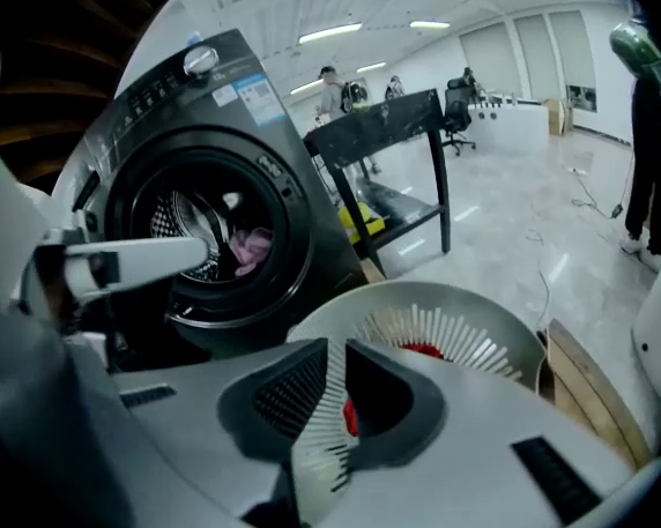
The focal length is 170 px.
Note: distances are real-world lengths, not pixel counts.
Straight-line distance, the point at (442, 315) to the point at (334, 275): thirty-three centimetres.
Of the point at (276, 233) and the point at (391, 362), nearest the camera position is the point at (391, 362).
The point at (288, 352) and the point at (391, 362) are five centimetres apart.
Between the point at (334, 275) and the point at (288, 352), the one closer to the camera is the point at (288, 352).
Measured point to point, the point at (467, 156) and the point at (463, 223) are one hundred sixty centimetres apart.
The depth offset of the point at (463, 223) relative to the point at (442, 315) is eighty-one centimetres.
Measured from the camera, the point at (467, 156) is one hundred seventy-four centimetres away.
